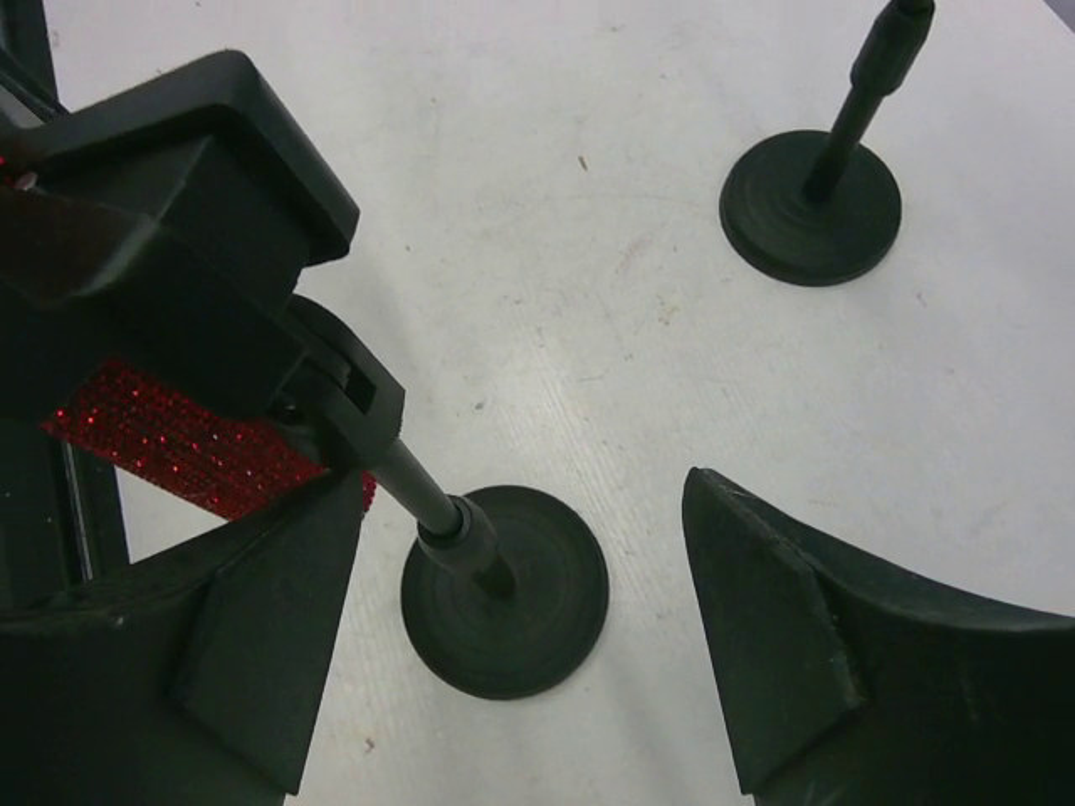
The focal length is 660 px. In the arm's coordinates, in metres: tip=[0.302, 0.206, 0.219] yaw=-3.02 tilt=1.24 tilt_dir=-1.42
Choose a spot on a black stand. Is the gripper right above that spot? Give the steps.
Black stand: pixel (506, 575)
Where the gripper would land: (557, 579)
Gap right in the picture ≈ -0.025 m
Gap up in the picture ≈ 0.001 m
Picture right, in the arm's axes = (cos(yaw), sin(yaw)) = (cos(-3.02), sin(-3.02)) = (-0.993, -0.121)
Picture up, in the arm's axes = (-sin(yaw), cos(yaw)) = (0.121, -0.993)
Move = gap right × picture right + gap up × picture up = -0.025 × (-0.993, -0.121) + 0.001 × (0.121, -0.993) = (0.025, 0.002) m
New position = tip + move = (0.302, 0.206) + (0.025, 0.002) = (0.327, 0.208) m
Length of the move = √(0.025² + 0.002²) = 0.025 m
Lined up (within 0.02 m)? 0.025 ≥ 0.02, so no
